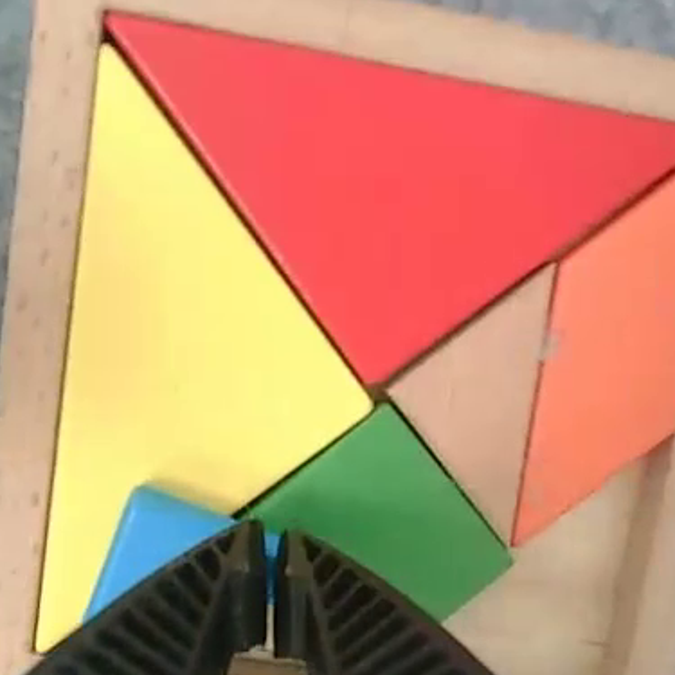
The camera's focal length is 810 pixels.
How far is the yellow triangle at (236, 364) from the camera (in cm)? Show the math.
Physical span ≈ 4.7 cm
Endpoints: (69, 347), (358, 378)
Apparent span = √((358 - 69)² + (378 - 347)²) = 291 px
Distance from the camera = focal length · physical span / apparent span = 810 · 4.7 / 291 = 13.1 cm
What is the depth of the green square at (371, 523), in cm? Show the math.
Physical span ≈ 3.6 cm
Endpoints: (317, 456), (445, 616)
Apparent span = √((445 - 317)² + (616 - 456)²) = 205 px
Distance from the camera = focal length · physical span / apparent span = 810 · 3.6 / 205 = 14.2 cm
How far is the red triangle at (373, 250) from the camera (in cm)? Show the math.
Physical span ≈ 4.8 cm
Endpoints: (350, 362), (410, 71)
Apparent span = √((410 - 350)² + (362 - 71)²) = 297 px
Distance from the camera = focal length · physical span / apparent span = 810 · 4.8 / 297 = 13.1 cm
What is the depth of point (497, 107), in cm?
13.3
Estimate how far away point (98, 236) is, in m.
0.13
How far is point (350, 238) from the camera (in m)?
0.13
